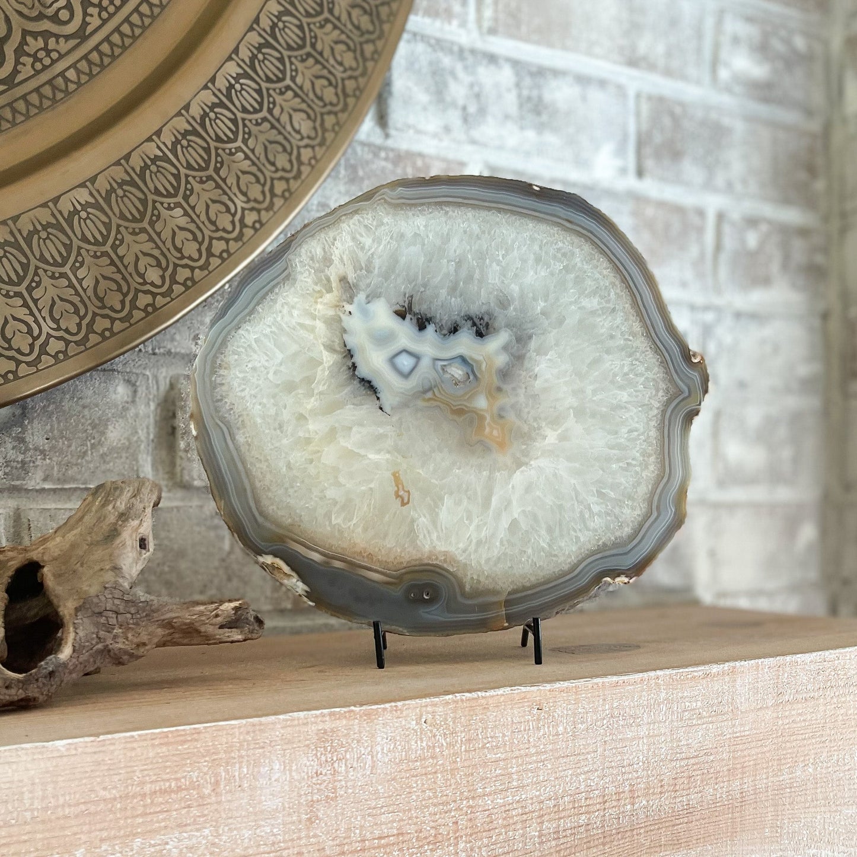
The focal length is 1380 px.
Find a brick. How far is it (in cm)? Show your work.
Location: (506, 105)
Edges: (389, 78), (627, 134)
Size in the image = √((627 - 389)² + (134 - 78)²) = 244 px
Physical size ≈ 16.3 cm
Depth = focal length · physical size / size in the image = 1380 · 16.3 / 244 = 92.2 cm
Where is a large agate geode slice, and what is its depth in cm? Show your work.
Location: (449, 408)
Edges: (192, 416), (702, 395)
Size in the image = √((702 - 192)² + (416 - 395)²) = 510 px
Physical size ≈ 25.2 cm
Depth = focal length · physical size / size in the image = 1380 · 25.2 / 510 = 68.2 cm
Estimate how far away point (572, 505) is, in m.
0.688
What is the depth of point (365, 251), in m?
0.681
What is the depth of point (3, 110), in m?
0.730
